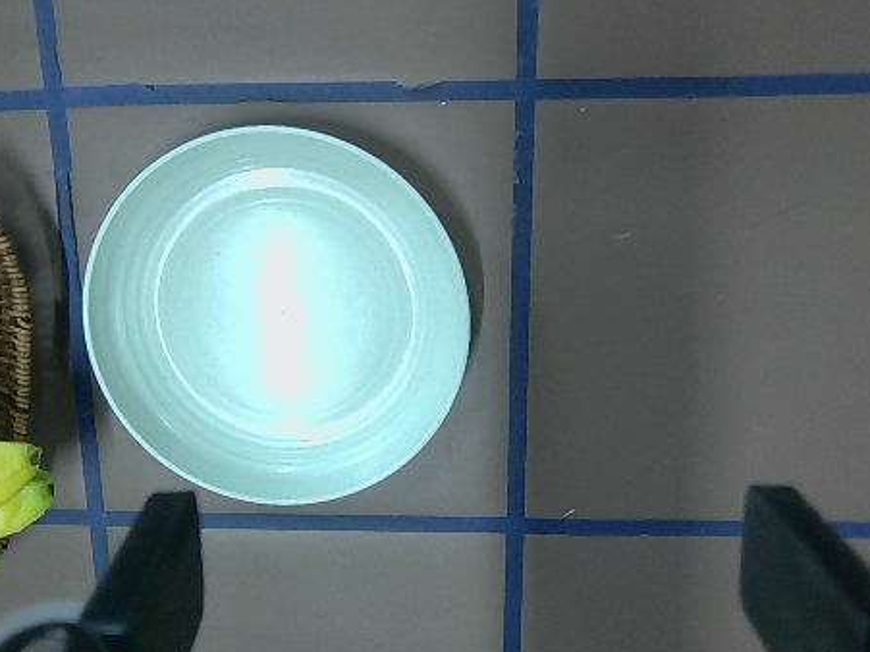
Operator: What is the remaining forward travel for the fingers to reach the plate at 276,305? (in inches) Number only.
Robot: 12.2
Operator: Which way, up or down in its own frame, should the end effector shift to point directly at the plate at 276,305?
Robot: down
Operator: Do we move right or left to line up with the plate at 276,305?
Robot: left
